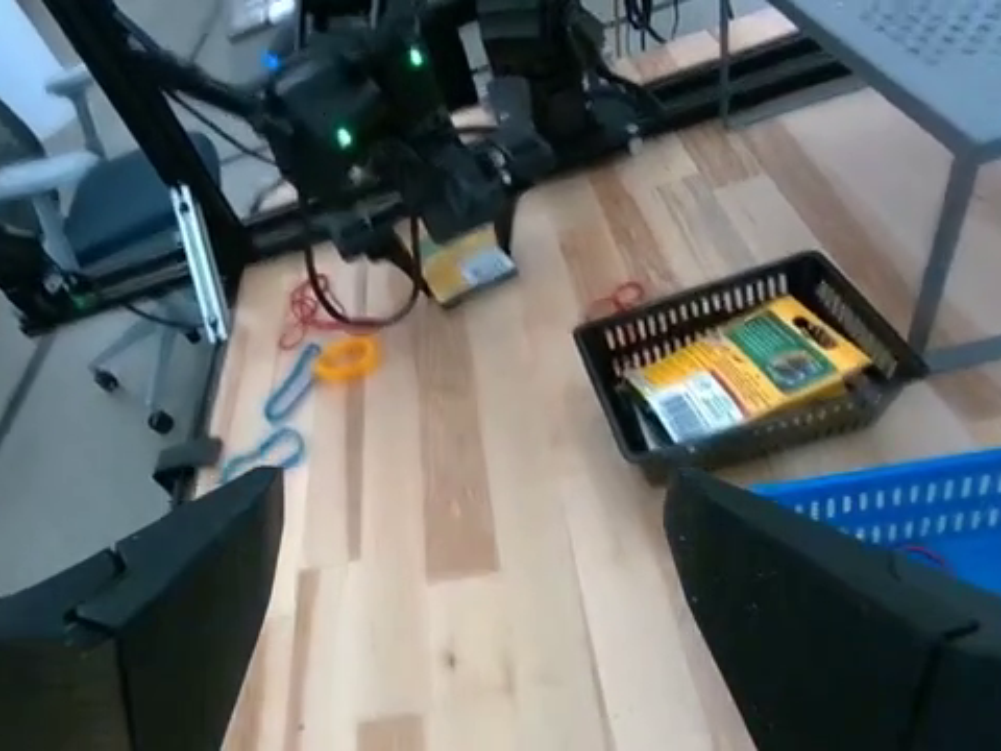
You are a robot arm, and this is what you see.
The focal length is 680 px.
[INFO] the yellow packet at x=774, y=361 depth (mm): 391
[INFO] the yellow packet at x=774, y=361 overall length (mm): 117
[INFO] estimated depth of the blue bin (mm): 315
